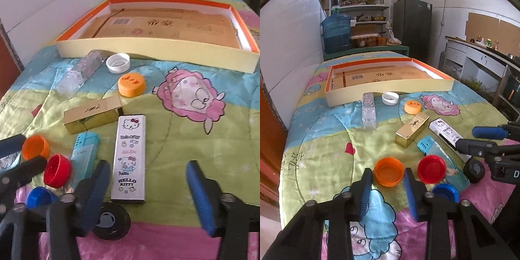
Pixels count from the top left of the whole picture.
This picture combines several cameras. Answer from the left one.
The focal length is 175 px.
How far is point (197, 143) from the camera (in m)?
0.149
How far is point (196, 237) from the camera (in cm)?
10.1
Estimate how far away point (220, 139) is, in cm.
14.9
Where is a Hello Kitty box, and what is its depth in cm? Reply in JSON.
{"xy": [131, 158], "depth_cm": 13.4}
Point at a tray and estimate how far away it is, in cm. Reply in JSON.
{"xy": [153, 52], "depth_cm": 21.6}
